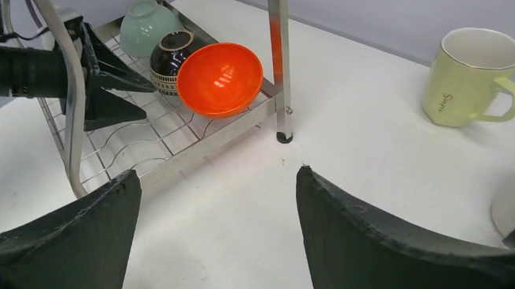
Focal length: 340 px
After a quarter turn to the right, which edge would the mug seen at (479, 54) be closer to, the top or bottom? bottom
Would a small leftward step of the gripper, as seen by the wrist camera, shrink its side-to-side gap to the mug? no
